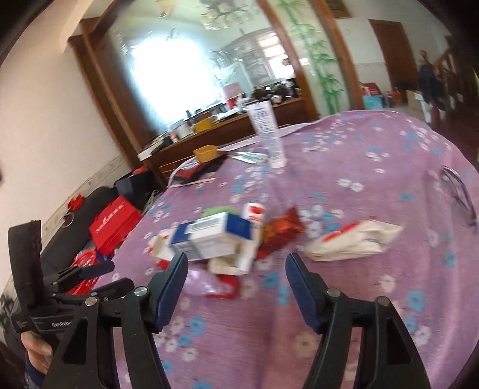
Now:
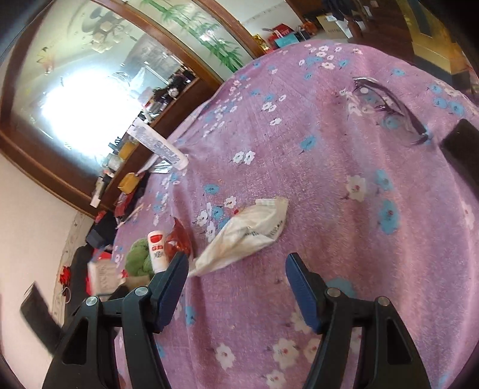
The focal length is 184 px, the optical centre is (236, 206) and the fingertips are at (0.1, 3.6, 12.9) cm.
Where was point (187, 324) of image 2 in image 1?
[278, 304]
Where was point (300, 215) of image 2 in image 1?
[396, 242]
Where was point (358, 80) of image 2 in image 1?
[445, 169]
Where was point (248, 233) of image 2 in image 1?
[369, 239]
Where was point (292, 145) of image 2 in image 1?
[393, 193]
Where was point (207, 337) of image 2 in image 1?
[289, 322]
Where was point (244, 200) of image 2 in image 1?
[353, 216]
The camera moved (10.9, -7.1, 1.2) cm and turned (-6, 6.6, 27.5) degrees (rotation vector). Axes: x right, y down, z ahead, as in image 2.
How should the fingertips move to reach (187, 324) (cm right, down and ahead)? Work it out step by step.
In image 1: (278, 304)
Lens distortion: too large to triangulate
Depth by eye ~ 15.9 cm
Right of the camera ~ -5.1 cm
Down from the camera ~ 12.3 cm
From the fingertips = (right, down, depth) - fingertips = (-5.1, 12.3, 15.9) - (0.1, 3.6, 12.9) = (-5.2, 8.7, 3.0) cm
Between the fingers? no
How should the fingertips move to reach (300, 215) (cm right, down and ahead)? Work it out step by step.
In image 1: (396, 242)
Lens distortion: too large to triangulate
Depth by eye ~ 16.3 cm
Right of the camera ~ 5.9 cm
Down from the camera ~ 0.8 cm
From the fingertips = (right, down, depth) - fingertips = (5.9, 0.8, 16.3) - (0.1, 3.6, 12.9) = (5.8, -2.8, 3.4) cm
Between the fingers? no
